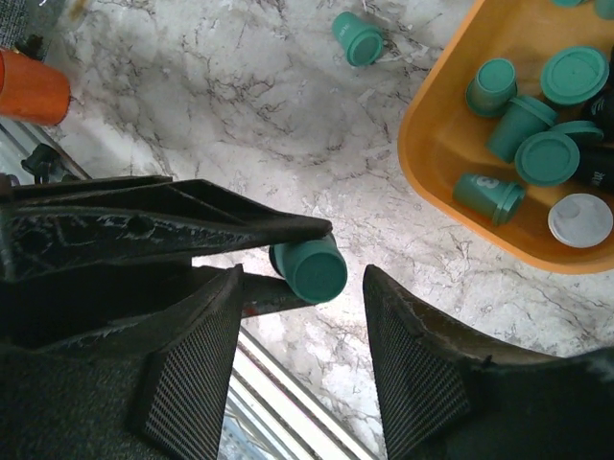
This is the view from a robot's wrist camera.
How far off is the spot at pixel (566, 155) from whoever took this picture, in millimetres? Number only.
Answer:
238
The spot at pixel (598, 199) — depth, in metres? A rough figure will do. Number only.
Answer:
0.23
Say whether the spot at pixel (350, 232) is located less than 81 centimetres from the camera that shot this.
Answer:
Yes.
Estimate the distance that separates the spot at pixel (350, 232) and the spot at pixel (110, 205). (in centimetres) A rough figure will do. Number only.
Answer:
23
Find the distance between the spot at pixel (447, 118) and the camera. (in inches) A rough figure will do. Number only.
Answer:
12
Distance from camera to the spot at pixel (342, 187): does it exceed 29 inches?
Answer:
No.
